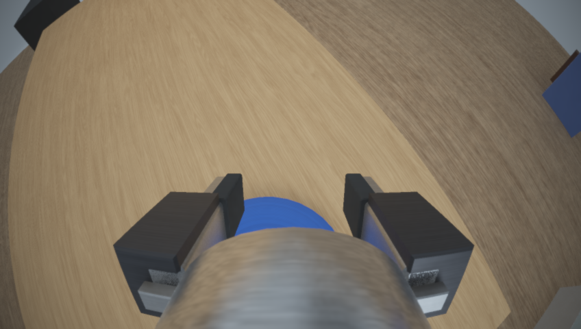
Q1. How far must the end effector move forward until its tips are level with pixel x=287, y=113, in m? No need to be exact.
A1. 0.38 metres

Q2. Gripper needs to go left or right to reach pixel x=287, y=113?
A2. left

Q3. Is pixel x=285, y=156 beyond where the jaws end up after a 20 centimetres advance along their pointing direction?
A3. yes

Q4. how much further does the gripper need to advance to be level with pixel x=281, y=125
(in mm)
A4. 360 millimetres

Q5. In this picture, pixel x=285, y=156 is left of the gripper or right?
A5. left

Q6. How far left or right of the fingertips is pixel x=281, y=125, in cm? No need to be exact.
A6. 2 centimetres to the left

